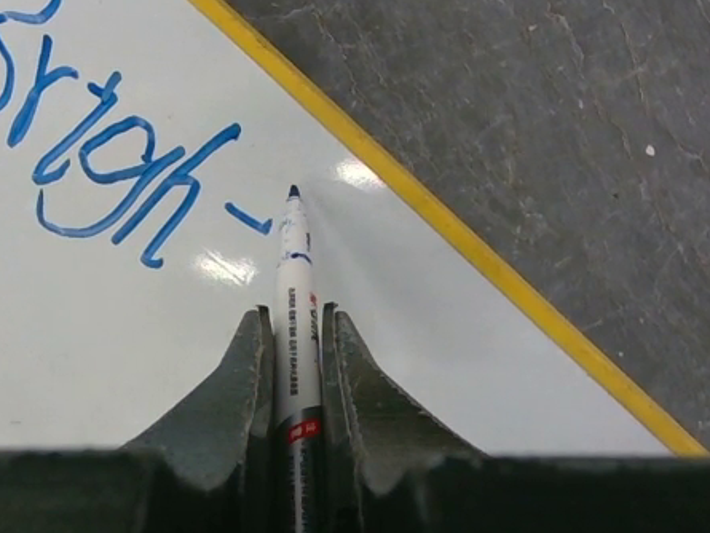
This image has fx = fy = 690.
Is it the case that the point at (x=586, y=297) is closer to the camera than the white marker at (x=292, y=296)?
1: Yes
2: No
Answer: 2
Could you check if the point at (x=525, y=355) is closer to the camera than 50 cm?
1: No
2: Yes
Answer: 2
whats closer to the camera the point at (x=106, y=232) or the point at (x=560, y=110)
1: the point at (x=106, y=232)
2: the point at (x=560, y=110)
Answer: 1
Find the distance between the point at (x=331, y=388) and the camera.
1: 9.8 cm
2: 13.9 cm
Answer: 1
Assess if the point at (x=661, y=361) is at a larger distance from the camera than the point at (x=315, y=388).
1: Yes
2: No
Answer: 1
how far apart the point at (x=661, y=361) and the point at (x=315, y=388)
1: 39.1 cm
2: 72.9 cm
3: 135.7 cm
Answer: 1
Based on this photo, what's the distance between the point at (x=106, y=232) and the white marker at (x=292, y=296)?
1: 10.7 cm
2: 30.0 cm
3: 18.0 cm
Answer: 1
